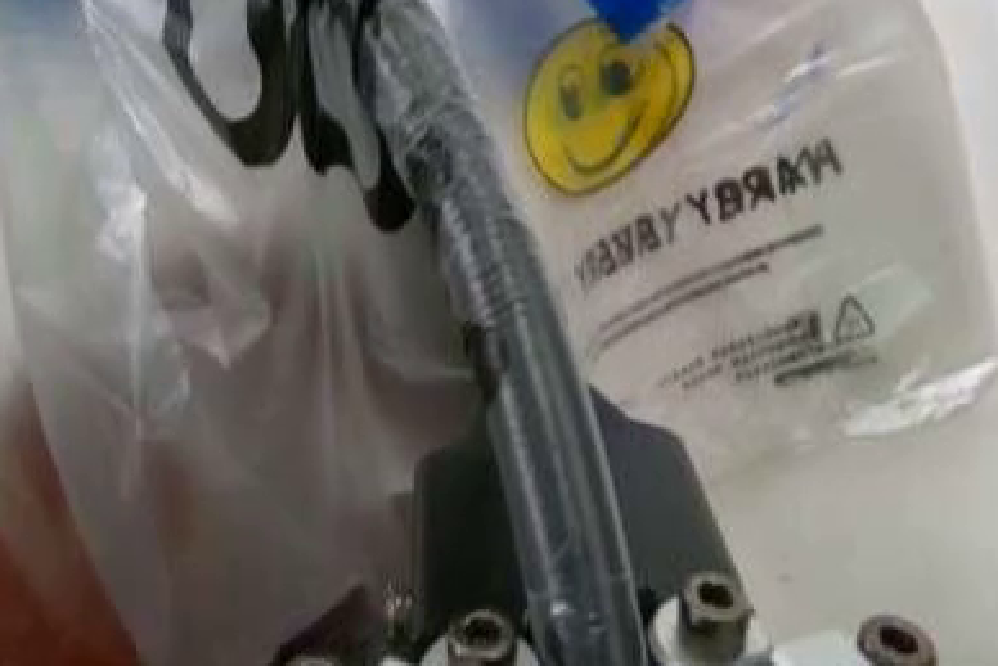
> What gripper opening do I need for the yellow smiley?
Approx. 9.0 cm
